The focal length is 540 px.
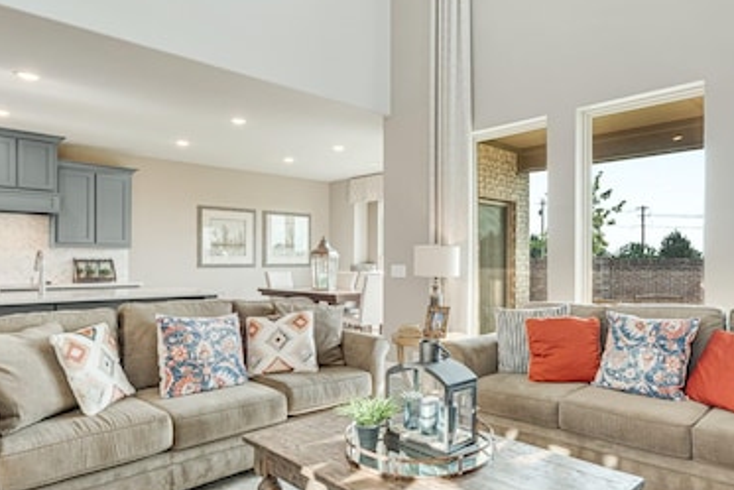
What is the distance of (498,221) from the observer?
4.49m

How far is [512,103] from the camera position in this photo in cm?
425

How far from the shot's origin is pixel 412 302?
4873 millimetres

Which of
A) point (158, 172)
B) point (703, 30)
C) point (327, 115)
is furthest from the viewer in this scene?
point (158, 172)

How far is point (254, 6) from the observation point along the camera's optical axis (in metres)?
4.09

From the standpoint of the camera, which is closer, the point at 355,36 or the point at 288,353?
the point at 288,353

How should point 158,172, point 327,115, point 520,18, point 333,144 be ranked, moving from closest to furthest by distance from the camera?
point 520,18 → point 327,115 → point 333,144 → point 158,172

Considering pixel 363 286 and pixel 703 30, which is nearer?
pixel 703 30

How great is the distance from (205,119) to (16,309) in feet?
7.42

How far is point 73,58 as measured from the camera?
380 cm

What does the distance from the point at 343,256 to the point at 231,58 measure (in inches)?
205

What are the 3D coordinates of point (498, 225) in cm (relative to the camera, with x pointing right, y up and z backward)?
(114, 16, -449)

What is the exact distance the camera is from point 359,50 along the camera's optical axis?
480 cm

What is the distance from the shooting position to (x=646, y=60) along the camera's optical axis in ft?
11.3

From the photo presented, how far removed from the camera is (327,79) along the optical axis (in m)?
4.54

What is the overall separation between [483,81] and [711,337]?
270cm

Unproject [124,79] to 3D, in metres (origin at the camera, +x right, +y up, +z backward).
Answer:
(-1.76, 1.21, -4.22)

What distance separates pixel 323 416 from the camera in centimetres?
248

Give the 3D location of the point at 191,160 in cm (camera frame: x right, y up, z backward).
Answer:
(-231, 112, -755)

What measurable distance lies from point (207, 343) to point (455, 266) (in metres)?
2.01

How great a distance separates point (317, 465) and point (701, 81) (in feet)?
10.4

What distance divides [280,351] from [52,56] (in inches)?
96.3
